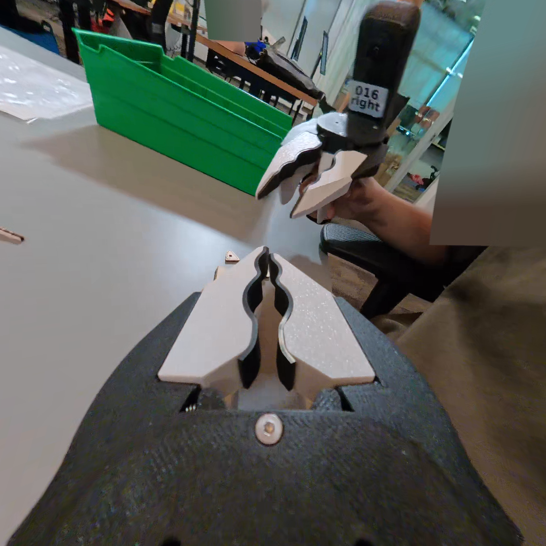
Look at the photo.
In this photo, does the spot at pixel (258, 302) lie less than 200 mm from the point the shot was taken from?
Answer:
yes
Say which is nearer to the lens: the spot at pixel (443, 435) or the spot at pixel (28, 184).
Answer:
the spot at pixel (443, 435)
What's the z-distance of the spot at pixel (399, 245) from the camera? Report lengths in mm.
Answer:
353 mm
What's the z-distance of the spot at pixel (403, 301) from the camera? Report lengths in mm.
Answer:
1249 mm
Does the spot at pixel (19, 405) sit beyond the 59 mm mark from the camera?
Answer:
yes
the camera and the spot at pixel (323, 151) less than 500 mm apart?
Answer:
yes
